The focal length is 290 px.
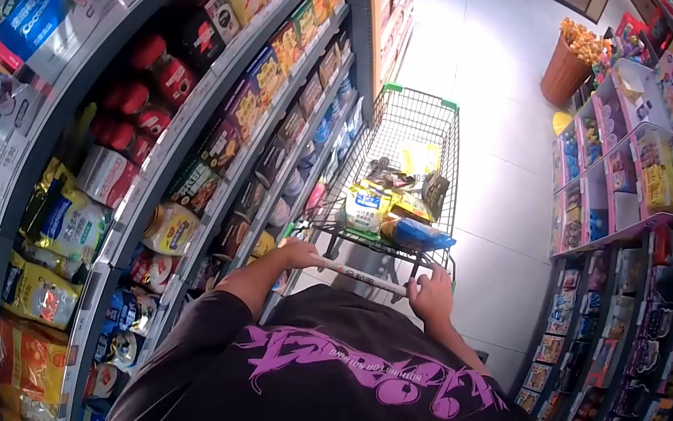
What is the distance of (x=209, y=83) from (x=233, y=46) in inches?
4.31

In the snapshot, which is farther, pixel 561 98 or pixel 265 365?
pixel 561 98

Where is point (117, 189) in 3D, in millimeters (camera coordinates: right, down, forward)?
(-416, -33, 437)

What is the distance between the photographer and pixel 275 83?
813mm

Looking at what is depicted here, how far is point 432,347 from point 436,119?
1.189 m

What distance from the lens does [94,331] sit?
44.3 cm

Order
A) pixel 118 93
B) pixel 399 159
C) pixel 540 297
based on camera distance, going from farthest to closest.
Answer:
pixel 540 297 > pixel 399 159 > pixel 118 93

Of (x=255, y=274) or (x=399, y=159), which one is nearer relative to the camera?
(x=255, y=274)

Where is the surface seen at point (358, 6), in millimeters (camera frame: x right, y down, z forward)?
(120, -856, 1005)

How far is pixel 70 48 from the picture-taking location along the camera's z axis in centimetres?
26.1

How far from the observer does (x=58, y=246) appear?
0.375 metres

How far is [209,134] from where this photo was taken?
643 millimetres

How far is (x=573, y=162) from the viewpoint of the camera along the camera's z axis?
1.511 metres

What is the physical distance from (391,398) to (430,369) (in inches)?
3.51

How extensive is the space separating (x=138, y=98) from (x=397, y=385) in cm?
59.8

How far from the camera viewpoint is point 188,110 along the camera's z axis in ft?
1.695

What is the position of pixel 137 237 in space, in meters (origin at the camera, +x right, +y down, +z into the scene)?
(-0.415, 0.065, 0.505)

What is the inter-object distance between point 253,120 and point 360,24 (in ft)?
2.473

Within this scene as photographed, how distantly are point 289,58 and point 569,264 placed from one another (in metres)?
1.898

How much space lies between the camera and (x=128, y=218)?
18.67 inches

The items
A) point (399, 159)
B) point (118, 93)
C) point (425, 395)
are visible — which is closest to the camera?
point (425, 395)

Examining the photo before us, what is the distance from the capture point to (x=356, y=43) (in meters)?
1.241

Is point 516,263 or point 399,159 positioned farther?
point 516,263
